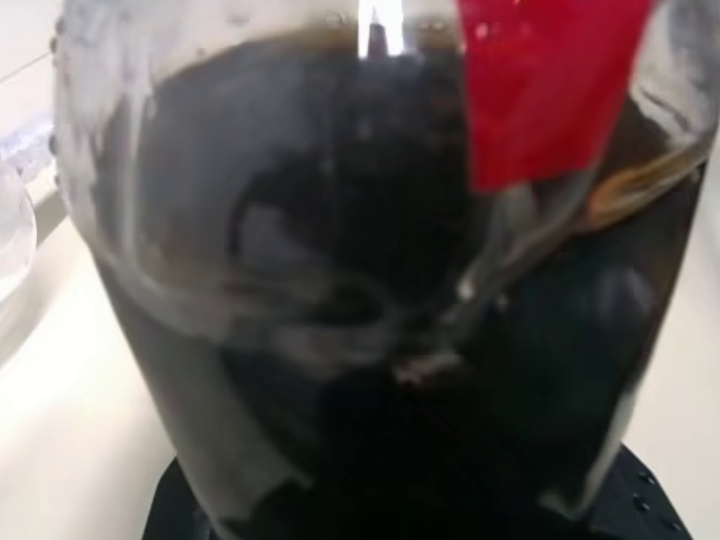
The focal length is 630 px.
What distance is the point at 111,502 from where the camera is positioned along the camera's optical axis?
0.140 meters

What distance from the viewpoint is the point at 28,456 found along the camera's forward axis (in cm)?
14.8

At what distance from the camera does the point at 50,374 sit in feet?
0.553

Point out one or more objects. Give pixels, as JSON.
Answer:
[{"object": "drink", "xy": [389, 422]}, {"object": "red label", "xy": [546, 29]}]

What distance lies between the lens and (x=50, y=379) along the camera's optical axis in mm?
167

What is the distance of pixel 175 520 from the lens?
6.4 centimetres

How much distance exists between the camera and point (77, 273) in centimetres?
19.7

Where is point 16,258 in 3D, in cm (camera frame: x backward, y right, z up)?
(-17.0, -9.6, 0.3)

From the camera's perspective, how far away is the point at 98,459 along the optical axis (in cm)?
14.9

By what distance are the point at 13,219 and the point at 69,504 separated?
3.13 inches

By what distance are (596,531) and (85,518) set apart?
11.4 cm

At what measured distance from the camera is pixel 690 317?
0.192 metres

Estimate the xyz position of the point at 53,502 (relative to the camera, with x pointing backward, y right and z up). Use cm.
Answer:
(-13.9, -7.0, -5.3)
